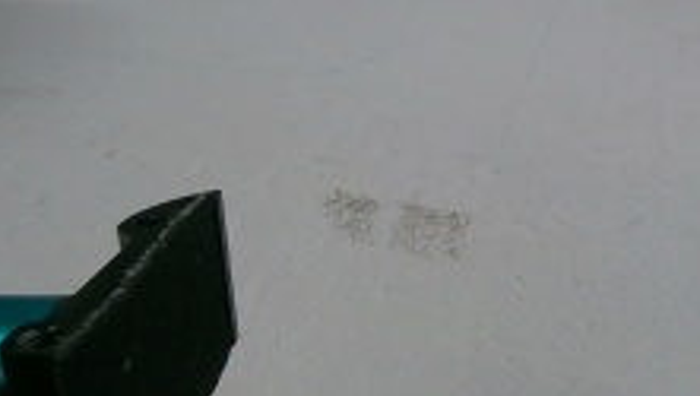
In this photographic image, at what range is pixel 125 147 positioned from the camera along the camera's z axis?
284 millimetres

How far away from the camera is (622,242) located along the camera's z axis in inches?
7.80

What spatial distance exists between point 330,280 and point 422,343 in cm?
3.8

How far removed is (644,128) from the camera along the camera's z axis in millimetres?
245

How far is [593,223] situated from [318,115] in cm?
12.4

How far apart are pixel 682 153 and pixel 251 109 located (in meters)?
0.172

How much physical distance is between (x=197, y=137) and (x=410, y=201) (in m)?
0.099

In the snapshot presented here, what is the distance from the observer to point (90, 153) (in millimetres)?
284

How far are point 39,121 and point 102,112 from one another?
0.086 ft

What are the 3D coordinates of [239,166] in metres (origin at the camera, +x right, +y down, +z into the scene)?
(-0.040, -0.012, 0.262)

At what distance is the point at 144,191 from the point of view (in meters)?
0.256

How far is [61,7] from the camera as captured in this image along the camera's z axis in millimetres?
428

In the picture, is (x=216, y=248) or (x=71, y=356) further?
(x=216, y=248)

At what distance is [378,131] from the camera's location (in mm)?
267

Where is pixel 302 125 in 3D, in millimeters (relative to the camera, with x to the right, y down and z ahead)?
(-18, -29, 280)

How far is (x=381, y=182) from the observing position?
0.789ft

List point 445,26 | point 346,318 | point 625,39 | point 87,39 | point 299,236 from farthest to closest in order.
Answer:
point 87,39 > point 445,26 > point 625,39 > point 299,236 > point 346,318

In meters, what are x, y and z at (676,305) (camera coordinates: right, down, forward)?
(0.088, 0.029, 0.176)

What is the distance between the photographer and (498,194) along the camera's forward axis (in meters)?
0.226

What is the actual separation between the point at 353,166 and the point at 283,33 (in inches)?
5.19

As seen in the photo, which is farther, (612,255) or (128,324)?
(612,255)

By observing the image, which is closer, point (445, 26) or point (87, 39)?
point (445, 26)

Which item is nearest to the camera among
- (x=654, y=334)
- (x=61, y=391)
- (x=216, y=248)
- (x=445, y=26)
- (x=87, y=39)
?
(x=61, y=391)
